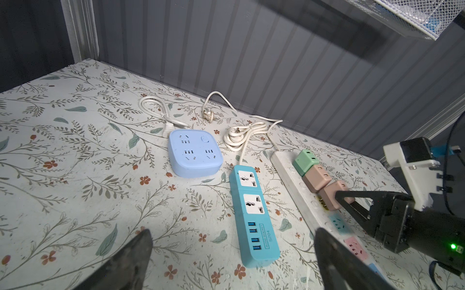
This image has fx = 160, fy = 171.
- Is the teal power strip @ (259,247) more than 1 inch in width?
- yes
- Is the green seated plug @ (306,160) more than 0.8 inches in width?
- yes
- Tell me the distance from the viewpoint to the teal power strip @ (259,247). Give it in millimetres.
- 235 millimetres or so.
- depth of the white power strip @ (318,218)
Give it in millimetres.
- Around 310 millimetres.
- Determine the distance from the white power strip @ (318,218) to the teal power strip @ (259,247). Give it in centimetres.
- My estimate is 14.6 centimetres.
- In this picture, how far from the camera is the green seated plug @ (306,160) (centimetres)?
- 36.7 centimetres from the camera.
